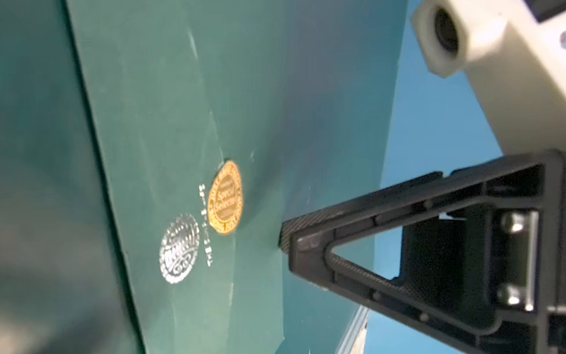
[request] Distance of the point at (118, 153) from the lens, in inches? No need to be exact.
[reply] 3
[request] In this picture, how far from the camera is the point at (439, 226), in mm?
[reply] 180
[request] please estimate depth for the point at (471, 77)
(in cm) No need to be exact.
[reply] 19
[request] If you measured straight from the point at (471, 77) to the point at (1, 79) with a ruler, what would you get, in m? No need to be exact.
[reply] 0.18
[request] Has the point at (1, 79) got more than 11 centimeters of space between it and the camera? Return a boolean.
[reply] False
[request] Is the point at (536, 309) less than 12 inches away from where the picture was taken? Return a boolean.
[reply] True
